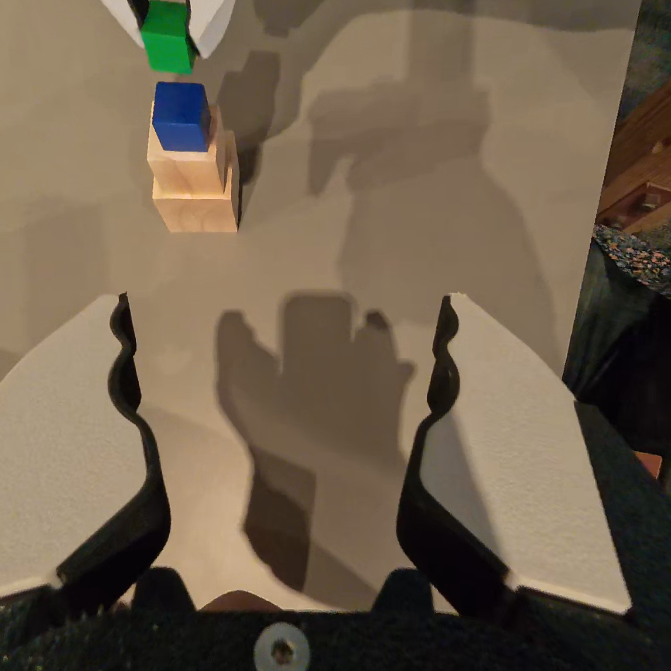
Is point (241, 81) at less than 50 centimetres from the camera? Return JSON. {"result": true}
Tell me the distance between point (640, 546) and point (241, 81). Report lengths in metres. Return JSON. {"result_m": 0.398}
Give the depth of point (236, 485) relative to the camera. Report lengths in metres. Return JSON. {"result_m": 0.306}
